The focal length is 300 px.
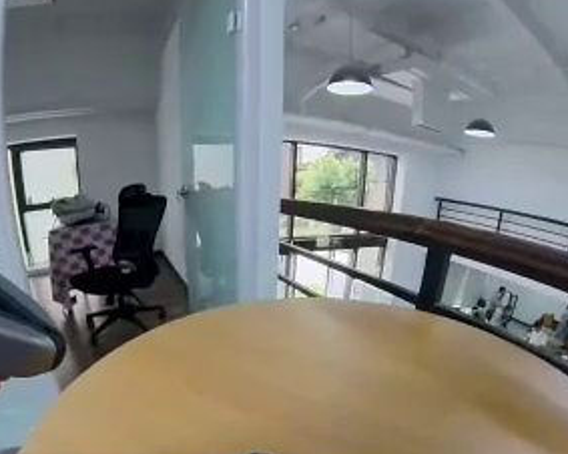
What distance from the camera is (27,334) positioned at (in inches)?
4.78

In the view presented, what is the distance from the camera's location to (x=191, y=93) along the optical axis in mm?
1843

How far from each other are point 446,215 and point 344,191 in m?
2.753

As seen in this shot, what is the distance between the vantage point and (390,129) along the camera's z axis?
587.7cm

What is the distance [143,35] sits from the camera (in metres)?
3.390

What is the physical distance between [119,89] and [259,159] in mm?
3199

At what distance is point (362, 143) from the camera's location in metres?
6.137

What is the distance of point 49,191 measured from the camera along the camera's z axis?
11.287 feet

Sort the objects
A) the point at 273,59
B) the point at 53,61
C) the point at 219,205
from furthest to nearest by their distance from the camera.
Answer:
the point at 53,61, the point at 219,205, the point at 273,59

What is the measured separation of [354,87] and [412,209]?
4.250 meters

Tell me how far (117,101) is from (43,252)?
2.254m

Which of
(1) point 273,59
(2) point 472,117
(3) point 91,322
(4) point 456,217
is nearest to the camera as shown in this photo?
(1) point 273,59

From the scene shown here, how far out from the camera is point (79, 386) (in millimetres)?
411

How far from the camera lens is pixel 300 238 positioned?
18.309 feet

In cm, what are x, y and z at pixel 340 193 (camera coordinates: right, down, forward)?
(111.0, -67.0, 614.0)

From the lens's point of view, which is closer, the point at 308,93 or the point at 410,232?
the point at 410,232

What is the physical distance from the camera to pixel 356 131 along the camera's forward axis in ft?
18.278

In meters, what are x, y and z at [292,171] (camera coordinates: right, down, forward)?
(0.147, -0.985, 5.513)

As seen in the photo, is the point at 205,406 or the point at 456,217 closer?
the point at 205,406

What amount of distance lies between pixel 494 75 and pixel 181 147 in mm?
6101

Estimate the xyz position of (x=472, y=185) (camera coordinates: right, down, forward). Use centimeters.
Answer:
(418.6, -105.9, 646.3)

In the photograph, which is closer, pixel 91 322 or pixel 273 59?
pixel 273 59

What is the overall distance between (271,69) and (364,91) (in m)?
2.832
